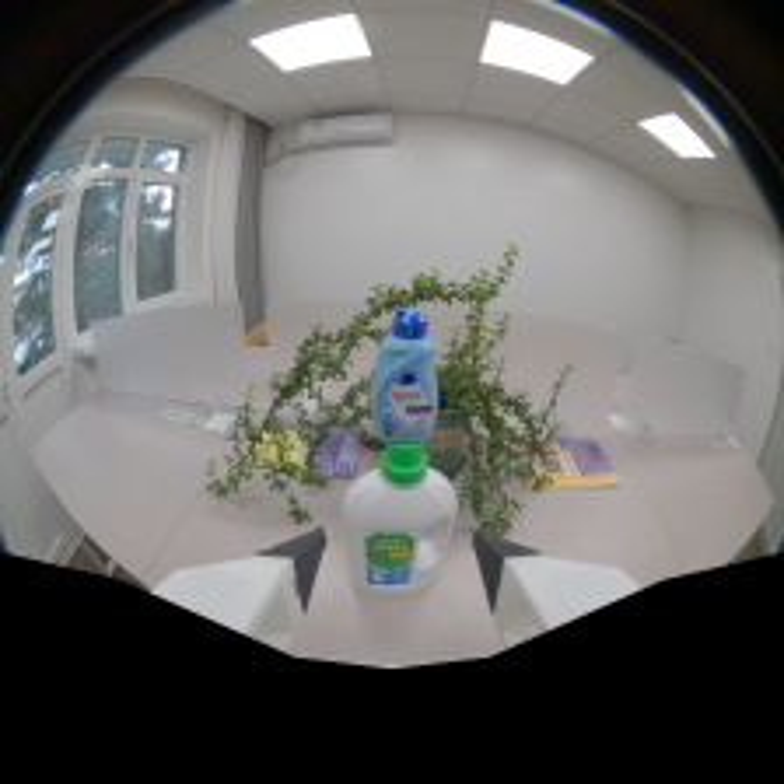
Comparing closeness to the camera, which of these claims is accurate: the sprawling green plant is nearer or the white bottle near (397, 519) is nearer?
the white bottle is nearer
With image rows numbered from the top starting at zero, is the row number of the white bottle near (397, 519) smaller than that of the blue bottle near (404, 400)?
no
If both were identical tools, which would look smaller to this wrist camera, the sprawling green plant or the blue bottle near (404, 400)?
the sprawling green plant
